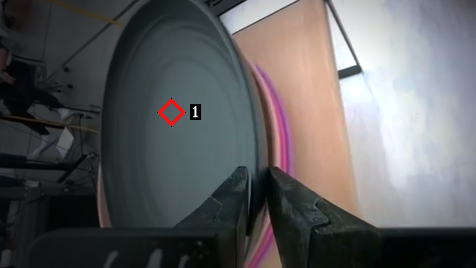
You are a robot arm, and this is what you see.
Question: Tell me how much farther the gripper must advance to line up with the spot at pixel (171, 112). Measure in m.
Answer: 0.076m

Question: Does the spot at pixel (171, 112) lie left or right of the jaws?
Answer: left

